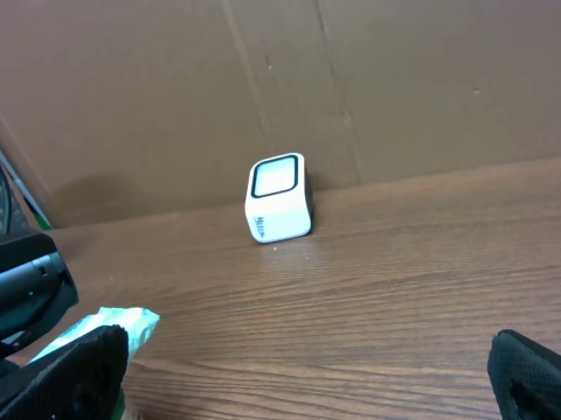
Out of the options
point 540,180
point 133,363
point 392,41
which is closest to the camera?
point 133,363

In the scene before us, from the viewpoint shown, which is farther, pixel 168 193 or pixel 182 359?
pixel 168 193

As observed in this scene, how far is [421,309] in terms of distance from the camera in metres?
0.342

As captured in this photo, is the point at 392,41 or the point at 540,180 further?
the point at 392,41

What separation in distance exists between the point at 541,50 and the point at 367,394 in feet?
1.560

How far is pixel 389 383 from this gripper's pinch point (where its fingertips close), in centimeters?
22.9

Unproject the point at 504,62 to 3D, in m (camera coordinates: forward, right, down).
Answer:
(0.482, 0.300, -0.198)

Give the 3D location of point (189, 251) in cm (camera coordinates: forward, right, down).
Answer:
(61.6, -14.2, 6.6)

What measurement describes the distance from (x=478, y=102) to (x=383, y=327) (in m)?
0.367

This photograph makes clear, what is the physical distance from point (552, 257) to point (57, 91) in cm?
87.9

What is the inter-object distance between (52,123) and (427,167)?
766 mm

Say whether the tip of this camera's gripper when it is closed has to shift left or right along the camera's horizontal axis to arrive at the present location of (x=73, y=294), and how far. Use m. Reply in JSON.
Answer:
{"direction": "left", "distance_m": 0.163}

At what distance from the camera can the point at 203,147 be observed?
2.379 ft

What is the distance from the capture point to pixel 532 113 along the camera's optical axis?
0.498m

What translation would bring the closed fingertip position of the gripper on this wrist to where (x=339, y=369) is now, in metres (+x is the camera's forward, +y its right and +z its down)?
(0.219, 0.042, 0.099)

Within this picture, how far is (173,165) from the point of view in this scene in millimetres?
770

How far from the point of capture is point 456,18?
18.85 inches

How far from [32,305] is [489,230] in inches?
17.14

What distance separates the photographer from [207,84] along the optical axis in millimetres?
658

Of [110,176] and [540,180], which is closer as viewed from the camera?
[540,180]

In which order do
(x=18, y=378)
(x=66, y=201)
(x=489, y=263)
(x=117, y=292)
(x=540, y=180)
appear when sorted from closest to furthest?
1. (x=18, y=378)
2. (x=489, y=263)
3. (x=540, y=180)
4. (x=117, y=292)
5. (x=66, y=201)

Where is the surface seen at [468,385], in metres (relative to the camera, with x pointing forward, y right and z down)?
(0.262, 0.135, 0.127)

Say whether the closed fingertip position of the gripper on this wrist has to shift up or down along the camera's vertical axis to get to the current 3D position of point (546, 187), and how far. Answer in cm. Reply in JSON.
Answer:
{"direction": "up", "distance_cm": 6.3}

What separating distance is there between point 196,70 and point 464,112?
43.6 cm

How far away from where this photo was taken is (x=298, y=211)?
52.1 cm

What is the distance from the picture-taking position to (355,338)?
1.108 ft

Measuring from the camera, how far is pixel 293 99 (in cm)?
61.4
